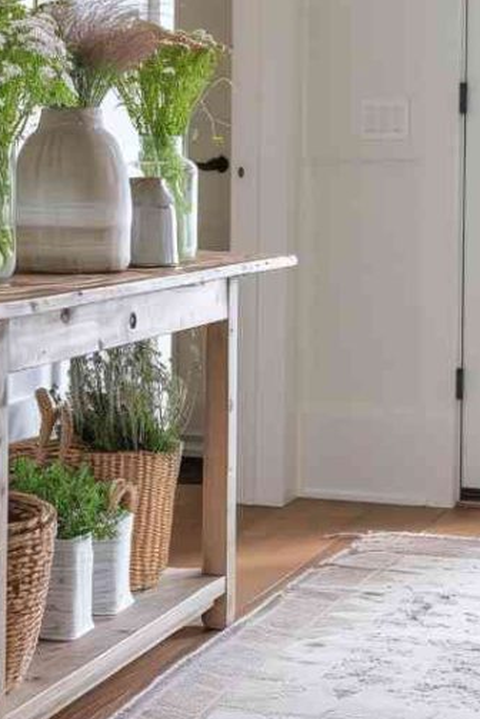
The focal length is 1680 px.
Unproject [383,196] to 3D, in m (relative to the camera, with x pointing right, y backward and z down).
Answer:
(0.41, -4.79, -0.46)

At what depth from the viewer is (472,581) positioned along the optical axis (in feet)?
12.6

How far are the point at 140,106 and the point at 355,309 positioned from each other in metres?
1.78

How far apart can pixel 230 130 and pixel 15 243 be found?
2532 mm

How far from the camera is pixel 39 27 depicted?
256 centimetres

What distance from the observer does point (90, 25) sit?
2860mm

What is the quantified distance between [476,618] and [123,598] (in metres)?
0.83

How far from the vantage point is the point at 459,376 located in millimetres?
4788

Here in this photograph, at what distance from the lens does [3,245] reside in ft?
8.59

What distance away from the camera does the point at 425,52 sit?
469 centimetres

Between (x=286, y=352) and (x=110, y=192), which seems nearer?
(x=110, y=192)

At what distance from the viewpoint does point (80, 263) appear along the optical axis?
2775 millimetres

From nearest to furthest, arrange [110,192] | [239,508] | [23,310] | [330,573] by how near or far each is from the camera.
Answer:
1. [23,310]
2. [110,192]
3. [330,573]
4. [239,508]

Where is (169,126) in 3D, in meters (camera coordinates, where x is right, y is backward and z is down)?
(-0.13, -3.18, -0.44)

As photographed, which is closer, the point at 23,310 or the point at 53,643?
the point at 23,310

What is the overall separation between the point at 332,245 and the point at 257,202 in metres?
0.25

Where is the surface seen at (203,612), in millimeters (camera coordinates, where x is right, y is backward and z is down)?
(-71, -3348, 493)

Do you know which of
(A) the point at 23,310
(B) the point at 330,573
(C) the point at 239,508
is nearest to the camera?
(A) the point at 23,310

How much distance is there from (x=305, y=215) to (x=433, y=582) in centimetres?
139

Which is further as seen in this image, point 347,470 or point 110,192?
point 347,470

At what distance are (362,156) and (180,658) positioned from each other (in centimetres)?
203

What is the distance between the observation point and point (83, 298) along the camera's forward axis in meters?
2.47

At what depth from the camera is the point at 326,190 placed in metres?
4.84
